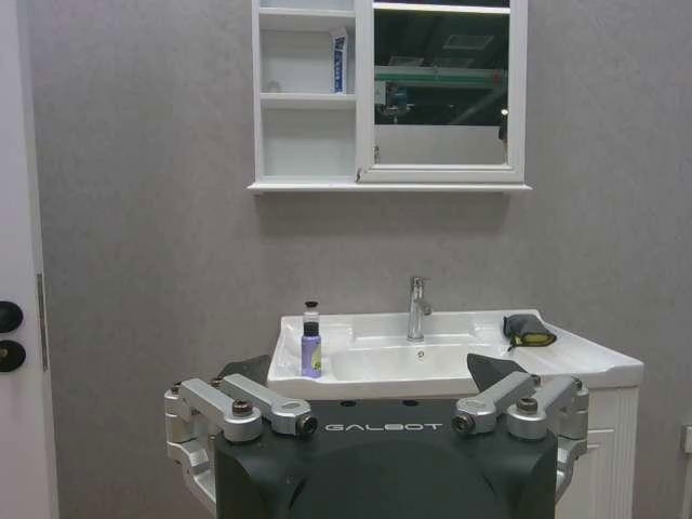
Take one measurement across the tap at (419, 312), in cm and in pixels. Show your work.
Physical size ≈ 19.3 cm
Edges: (418, 341), (422, 277)
Size in the image = √((422 - 418)² + (341 - 277)²) = 64 px
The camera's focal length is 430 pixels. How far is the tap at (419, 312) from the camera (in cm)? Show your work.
Depth = focal length × physical size / size in the image = 430 × 19.3 / 64 = 129.7 cm
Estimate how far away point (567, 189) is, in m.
1.326
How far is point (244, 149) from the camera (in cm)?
123.6
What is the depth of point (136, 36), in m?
1.180
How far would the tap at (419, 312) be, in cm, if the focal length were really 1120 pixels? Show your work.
Depth = focal length × physical size / size in the image = 1120 × 19.3 / 64 = 337.8 cm
